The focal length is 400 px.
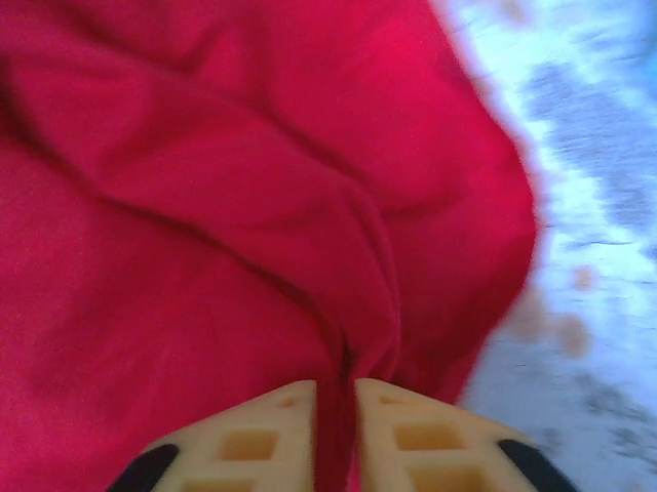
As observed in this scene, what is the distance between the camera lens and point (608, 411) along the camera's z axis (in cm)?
24.7

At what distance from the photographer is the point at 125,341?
0.541 feet

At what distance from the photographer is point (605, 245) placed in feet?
0.879

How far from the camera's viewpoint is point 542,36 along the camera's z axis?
279 mm

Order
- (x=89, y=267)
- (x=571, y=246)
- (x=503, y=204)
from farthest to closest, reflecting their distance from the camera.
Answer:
(x=571, y=246)
(x=503, y=204)
(x=89, y=267)

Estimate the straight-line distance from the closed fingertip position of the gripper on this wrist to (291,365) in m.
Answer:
0.087

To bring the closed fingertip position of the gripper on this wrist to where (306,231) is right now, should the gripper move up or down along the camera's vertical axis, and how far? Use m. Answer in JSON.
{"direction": "up", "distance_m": 0.042}

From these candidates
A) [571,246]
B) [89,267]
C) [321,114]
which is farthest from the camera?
[571,246]

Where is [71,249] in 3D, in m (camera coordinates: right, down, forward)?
(-0.107, 0.002, 0.163)

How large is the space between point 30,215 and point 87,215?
21mm

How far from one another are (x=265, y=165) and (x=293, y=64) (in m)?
0.064

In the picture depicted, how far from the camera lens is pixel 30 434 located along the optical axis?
148mm

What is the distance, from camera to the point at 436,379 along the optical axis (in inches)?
7.79

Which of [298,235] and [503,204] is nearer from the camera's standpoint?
[298,235]

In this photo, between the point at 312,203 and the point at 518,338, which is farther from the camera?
the point at 518,338

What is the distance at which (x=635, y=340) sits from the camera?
0.865 feet

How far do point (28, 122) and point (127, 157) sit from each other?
0.044 meters

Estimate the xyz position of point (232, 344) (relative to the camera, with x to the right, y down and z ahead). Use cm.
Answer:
(-4.3, 4.3, 17.4)

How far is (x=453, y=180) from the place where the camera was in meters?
0.224

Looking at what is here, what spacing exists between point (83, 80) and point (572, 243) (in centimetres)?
28.7

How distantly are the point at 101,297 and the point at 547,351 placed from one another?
0.241 m

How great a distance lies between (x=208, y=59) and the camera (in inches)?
7.68

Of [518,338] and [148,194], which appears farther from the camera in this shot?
[518,338]

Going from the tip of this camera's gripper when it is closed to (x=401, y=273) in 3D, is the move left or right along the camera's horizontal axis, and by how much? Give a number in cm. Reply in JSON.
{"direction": "right", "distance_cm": 3.5}

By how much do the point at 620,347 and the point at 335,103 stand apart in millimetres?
239

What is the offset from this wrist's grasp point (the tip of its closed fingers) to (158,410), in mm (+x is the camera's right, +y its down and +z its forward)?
(-71, 31, 67)

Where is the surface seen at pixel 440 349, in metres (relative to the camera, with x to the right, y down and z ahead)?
(0.055, 0.052, 0.203)
